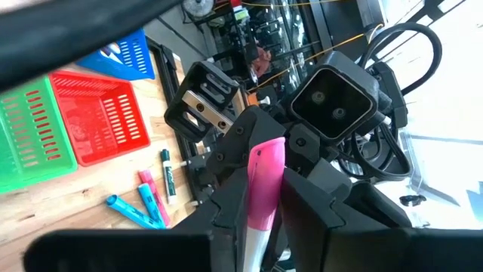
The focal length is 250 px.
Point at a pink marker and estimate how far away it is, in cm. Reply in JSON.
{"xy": [145, 174], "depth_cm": 46.1}
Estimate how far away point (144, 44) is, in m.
0.495
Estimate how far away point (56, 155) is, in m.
0.257
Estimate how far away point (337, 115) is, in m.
0.174
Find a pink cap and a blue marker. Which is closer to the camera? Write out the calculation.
Pink cap: at (267, 153), depth ~ 9.7 cm
Blue marker: at (145, 190), depth ~ 44.1 cm
Compare the depths: 9.7 < 44.1
Closer to the camera: pink cap
